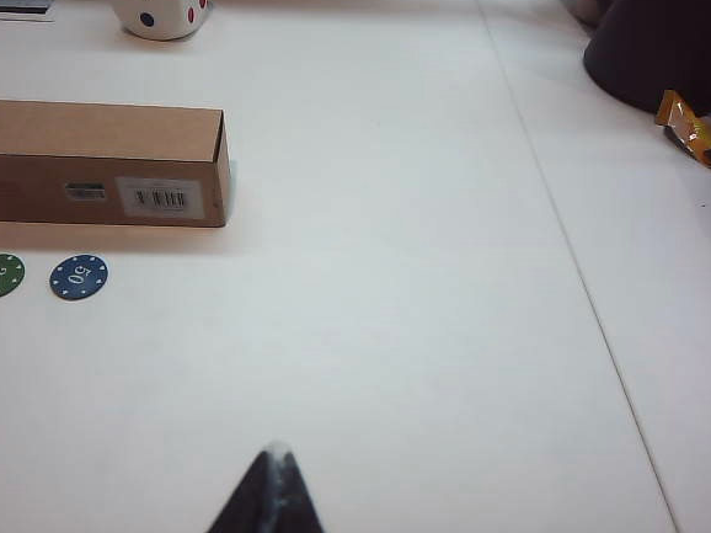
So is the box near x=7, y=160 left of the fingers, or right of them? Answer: Going by the photo, left.
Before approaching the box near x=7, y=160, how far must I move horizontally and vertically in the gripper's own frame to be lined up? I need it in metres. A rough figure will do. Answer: Shift 0.22 m left and 0.08 m down.
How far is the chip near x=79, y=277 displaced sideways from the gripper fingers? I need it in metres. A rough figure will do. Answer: Roughly 0.17 m left.
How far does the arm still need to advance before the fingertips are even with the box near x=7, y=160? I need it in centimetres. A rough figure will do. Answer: Still 29 cm.
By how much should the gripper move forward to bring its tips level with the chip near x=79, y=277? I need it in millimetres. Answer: Approx. 259 mm.
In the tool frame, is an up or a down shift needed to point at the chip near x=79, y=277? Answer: The gripper should go down.
